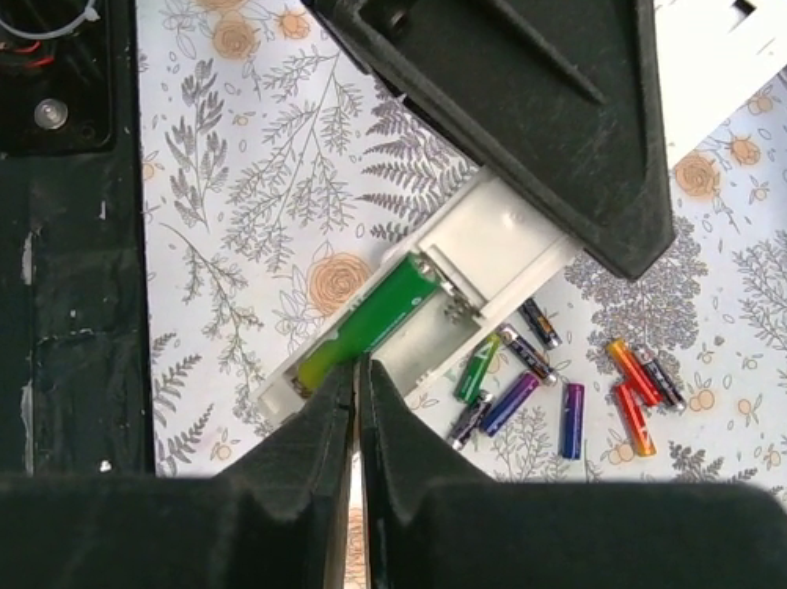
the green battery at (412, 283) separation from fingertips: 2.7 cm
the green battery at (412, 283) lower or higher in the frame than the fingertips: higher
